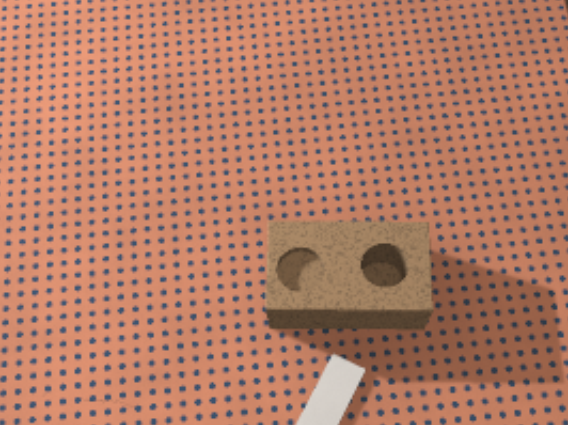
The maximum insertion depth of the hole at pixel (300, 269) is 0.6 cm.
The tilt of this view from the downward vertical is 26°.
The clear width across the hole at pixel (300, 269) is 2.6 cm.
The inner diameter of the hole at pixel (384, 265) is 2.6 cm.
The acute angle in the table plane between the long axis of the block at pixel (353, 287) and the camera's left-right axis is 1°.
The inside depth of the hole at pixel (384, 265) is 2.8 cm.
